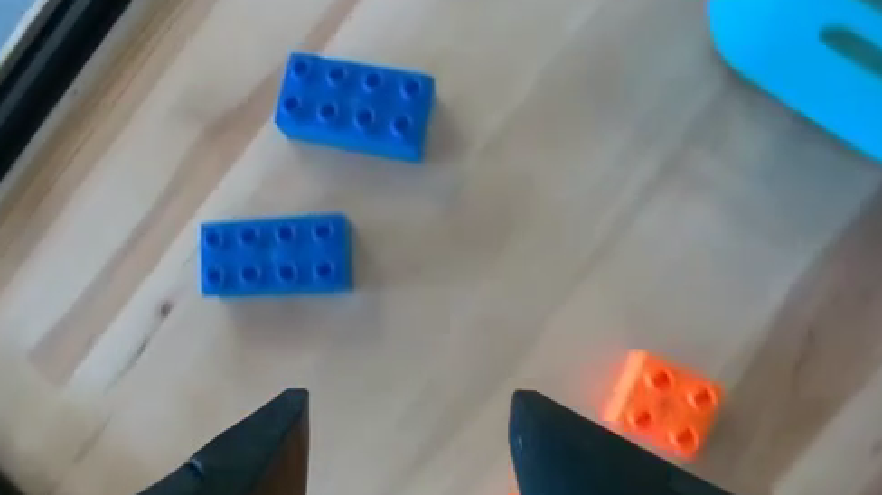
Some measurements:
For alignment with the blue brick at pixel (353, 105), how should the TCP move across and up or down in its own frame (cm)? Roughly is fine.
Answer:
left by 2cm; up by 6cm
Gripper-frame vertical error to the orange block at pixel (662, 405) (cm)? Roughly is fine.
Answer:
down by 5cm
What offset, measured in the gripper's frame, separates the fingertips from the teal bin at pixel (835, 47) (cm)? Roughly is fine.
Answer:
right by 14cm; up by 7cm; forward by 10cm
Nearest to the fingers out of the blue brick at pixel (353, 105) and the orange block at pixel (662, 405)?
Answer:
the orange block
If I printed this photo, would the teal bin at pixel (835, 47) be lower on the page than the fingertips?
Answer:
no
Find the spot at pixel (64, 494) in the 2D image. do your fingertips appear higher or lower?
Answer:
higher
